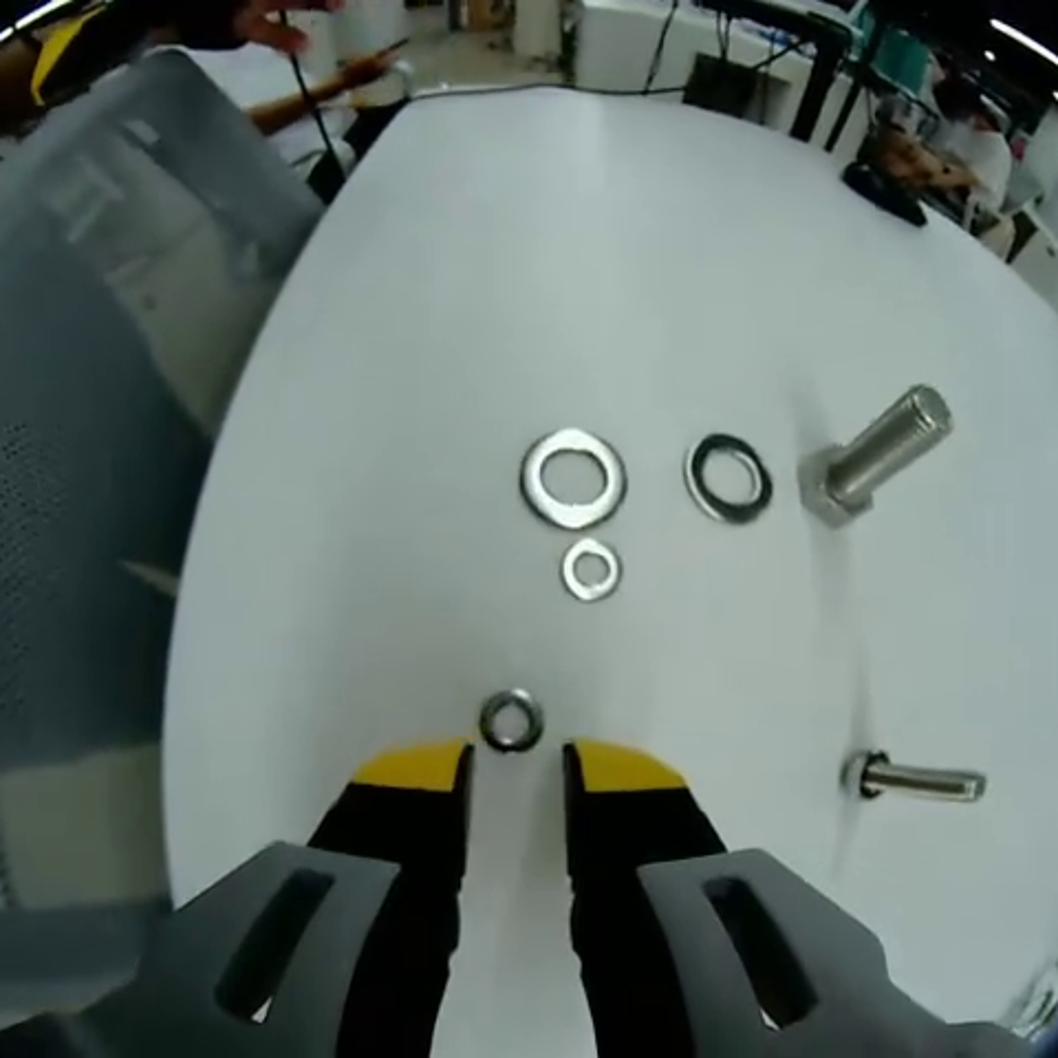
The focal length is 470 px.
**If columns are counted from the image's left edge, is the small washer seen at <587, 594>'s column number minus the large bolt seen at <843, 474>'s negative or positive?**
negative

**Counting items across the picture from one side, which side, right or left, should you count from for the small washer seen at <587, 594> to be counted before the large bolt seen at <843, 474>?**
left

